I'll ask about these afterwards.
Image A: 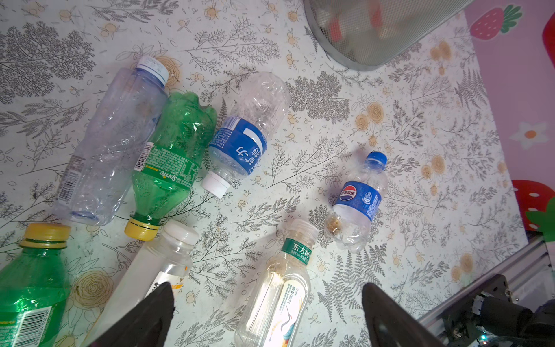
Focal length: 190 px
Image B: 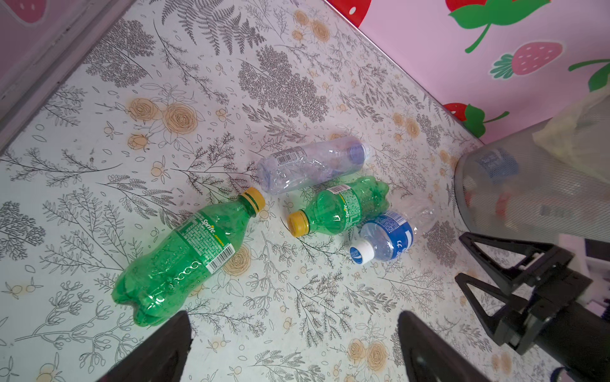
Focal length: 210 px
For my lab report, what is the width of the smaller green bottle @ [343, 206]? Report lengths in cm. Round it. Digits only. 6
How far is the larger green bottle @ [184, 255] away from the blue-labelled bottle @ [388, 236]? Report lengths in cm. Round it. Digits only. 26
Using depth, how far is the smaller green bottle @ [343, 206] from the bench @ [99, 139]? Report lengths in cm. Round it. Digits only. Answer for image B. 29
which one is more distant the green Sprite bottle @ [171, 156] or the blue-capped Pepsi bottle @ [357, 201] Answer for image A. blue-capped Pepsi bottle
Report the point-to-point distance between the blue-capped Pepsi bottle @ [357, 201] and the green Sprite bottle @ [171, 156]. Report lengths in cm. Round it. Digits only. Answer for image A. 25
